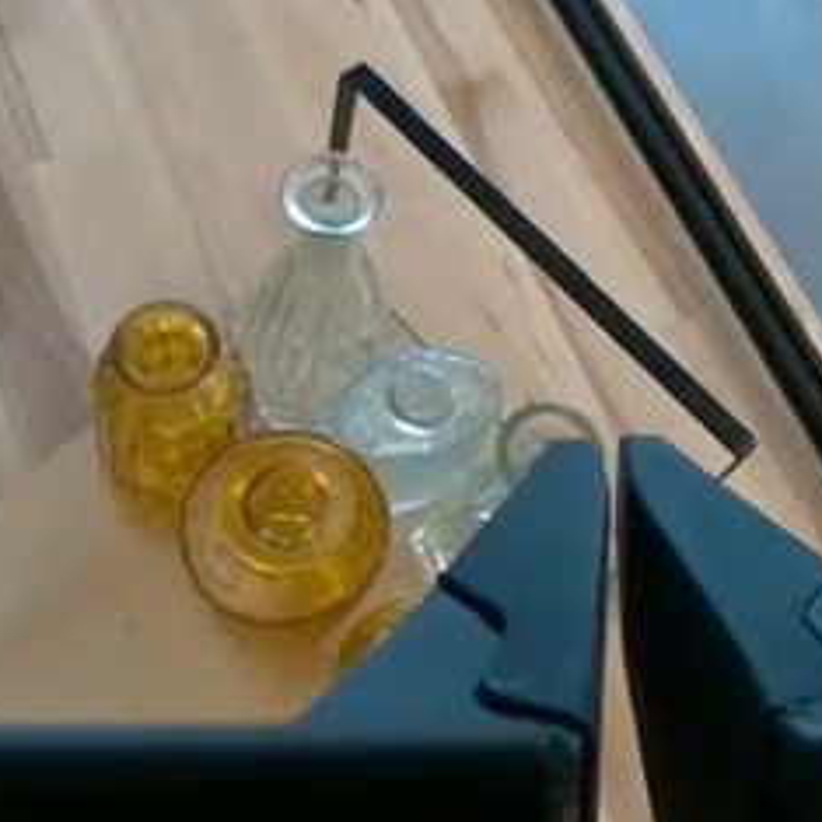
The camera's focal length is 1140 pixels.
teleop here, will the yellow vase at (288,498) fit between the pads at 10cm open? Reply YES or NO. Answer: YES
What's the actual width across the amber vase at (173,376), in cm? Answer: 5.4cm
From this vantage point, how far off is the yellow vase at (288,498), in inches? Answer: 15.2in
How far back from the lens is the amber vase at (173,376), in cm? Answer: 38.3cm
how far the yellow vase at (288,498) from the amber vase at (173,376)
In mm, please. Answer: 57mm
